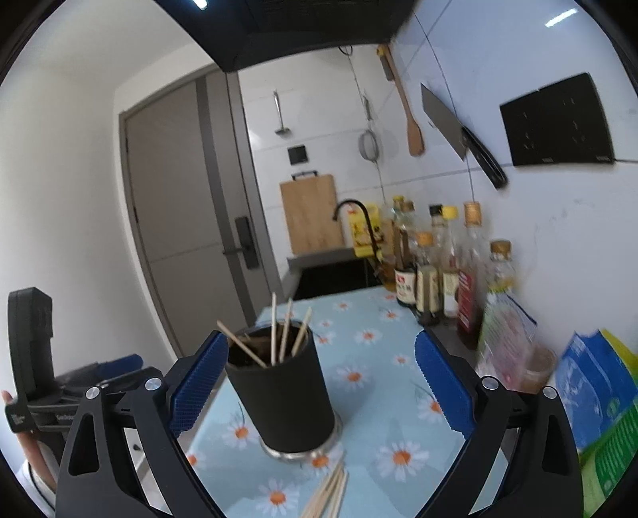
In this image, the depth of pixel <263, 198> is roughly 1.19 m.
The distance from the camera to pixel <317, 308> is 0.70 m.
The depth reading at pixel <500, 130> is 0.24 m.
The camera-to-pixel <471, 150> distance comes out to 0.31 m.
